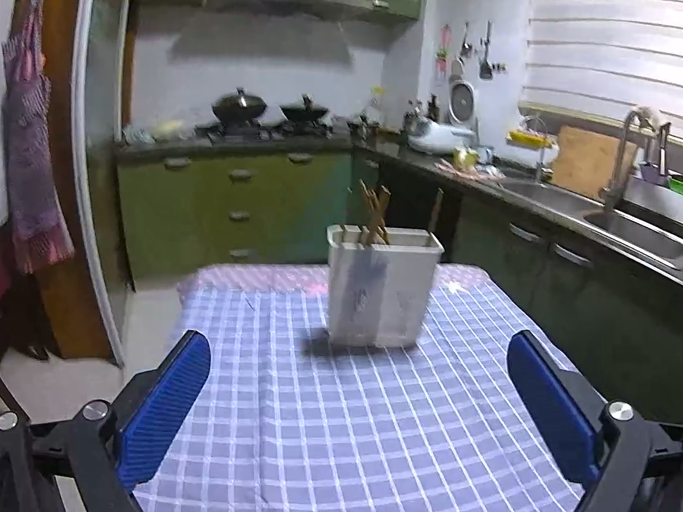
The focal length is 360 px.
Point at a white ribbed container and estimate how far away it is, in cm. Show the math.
Location: (378, 285)
Edge pixels: (329, 284), (430, 289)
Span in the image = sqrt((430 - 329)**2 + (289 - 284)**2) = 101 px
Real span ~ 13.4 cm
Depth = focal length * real span / span in the image = 360 * 13.4 / 101 = 47.8 cm
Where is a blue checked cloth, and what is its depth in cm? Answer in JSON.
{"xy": [375, 471], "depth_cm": 30.9}
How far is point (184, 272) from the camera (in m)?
1.834
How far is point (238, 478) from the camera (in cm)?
28.0
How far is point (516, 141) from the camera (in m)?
1.657
